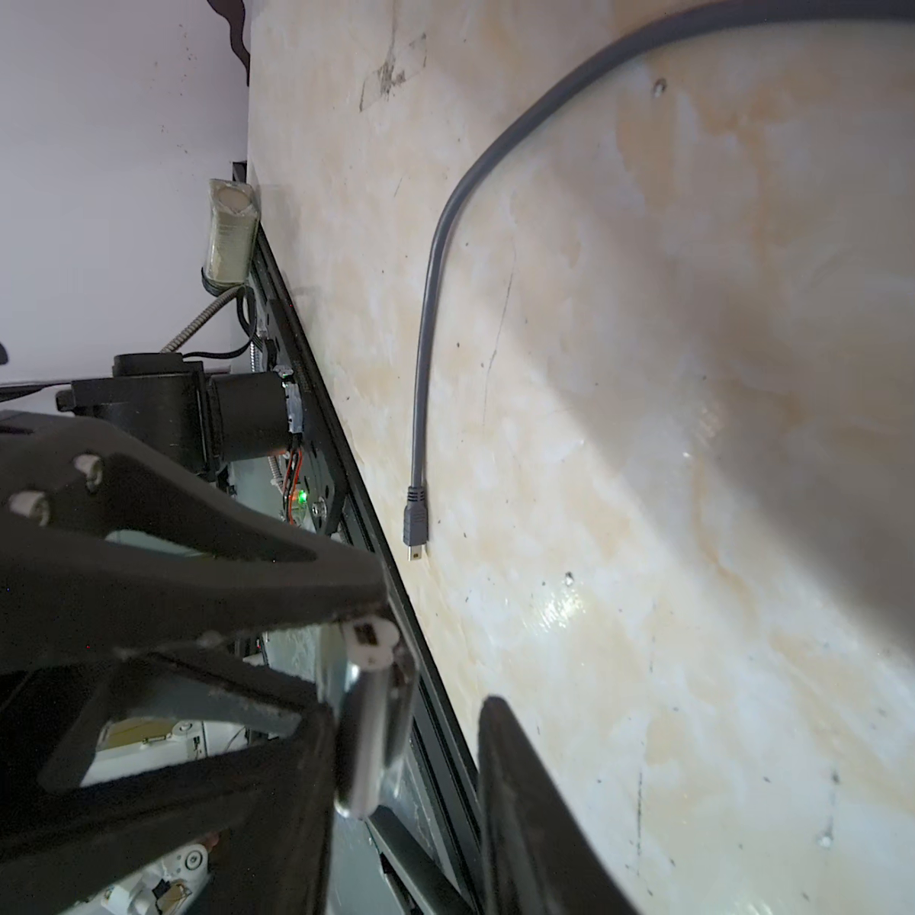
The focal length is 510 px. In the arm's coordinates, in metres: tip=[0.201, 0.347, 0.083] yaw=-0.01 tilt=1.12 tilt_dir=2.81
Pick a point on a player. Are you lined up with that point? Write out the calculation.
Player: pixel (366, 737)
Going straight down, the gripper lands at: (675, 635)
Gap right in the image ≈ 0.001 m
Gap up in the image ≈ 0.003 m
Image right, in the arm's axes = (cos(yaw), sin(yaw)) = (cos(-0.01), sin(-0.01)) = (1.000, -0.010)
Image up, in the arm's axes = (-sin(yaw), cos(yaw)) = (0.010, 1.000)
Move = gap right · image right + gap up · image up = 0.001 · (1.000, -0.010) + 0.003 · (0.010, 1.000) = (0.001, 0.003) m
Goal = tip + move = (0.201, 0.347) + (0.001, 0.003) = (0.202, 0.350) m
Distance to move = √(0.001² + 0.003²) = 0.003 m
Lined up (within 0.02 m)? 0.003 < 0.02, so yes
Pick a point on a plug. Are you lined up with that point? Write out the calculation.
Plug: pixel (416, 532)
Going straight down, the gripper lands at: (675, 635)
Gap right in the image ≈ -0.131 m
Gap up in the image ≈ -0.015 m (as if seen from straight overhead; perspective puts the point's pixel above the landing spot)
Image right, in the arm's axes = (cos(yaw), sin(yaw)) = (cos(-0.01), sin(-0.01)) = (1.000, -0.010)
Image up, in the arm's axes = (-sin(yaw), cos(yaw)) = (0.010, 1.000)
Move = gap right · image right + gap up · image up = -0.131 · (1.000, -0.010) + (-0.015) · (0.010, 1.000) = (-0.131, -0.014) m
Goal = tip + move = (0.201, 0.347) + (-0.131, -0.014) = (0.070, 0.333) m
Distance to move = √((-0.131)² + (-0.014)²) = 0.132 m
Lined up (within 0.02 m)? 0.132 ≥ 0.02, so no
